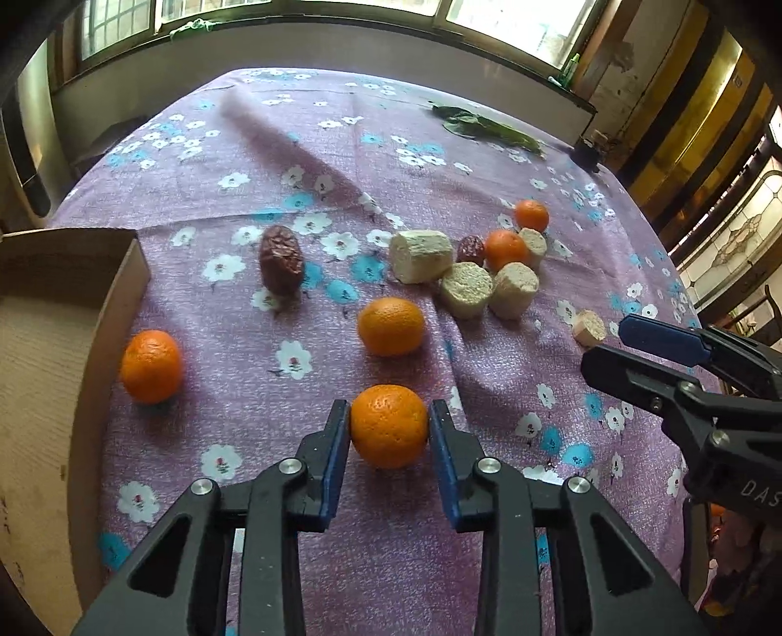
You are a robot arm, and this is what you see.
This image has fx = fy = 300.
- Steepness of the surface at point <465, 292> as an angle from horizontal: 11 deg
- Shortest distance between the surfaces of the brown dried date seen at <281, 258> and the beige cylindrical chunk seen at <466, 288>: 7.8 cm
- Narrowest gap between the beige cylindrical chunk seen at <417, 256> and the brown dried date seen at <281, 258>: 5.3 cm
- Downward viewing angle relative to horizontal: 56 deg
